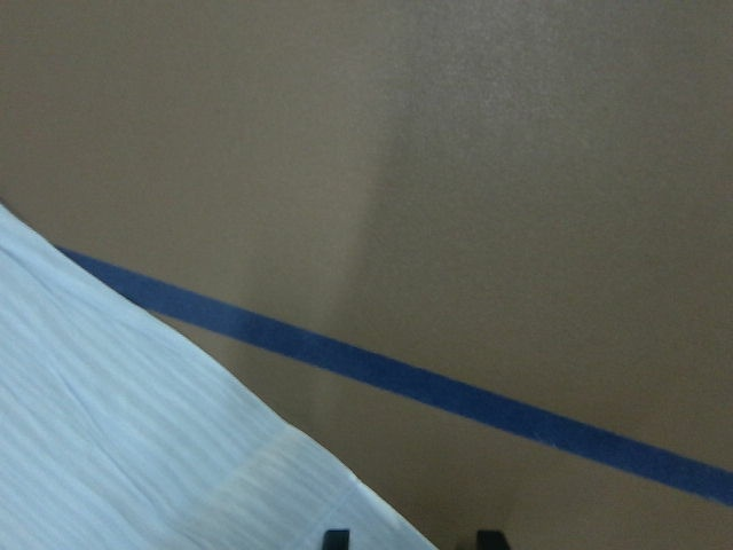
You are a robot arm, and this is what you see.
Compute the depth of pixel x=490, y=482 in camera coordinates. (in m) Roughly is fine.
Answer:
approx. 0.16 meters
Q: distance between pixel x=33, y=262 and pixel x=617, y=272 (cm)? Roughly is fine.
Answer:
approx. 18 centimeters
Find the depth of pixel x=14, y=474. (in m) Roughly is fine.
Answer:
approx. 0.17 meters
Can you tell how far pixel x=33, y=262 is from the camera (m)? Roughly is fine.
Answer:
approx. 0.17 meters
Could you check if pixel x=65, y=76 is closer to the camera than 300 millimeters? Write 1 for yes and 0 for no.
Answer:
1
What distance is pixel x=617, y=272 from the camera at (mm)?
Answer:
approx. 160 millimeters
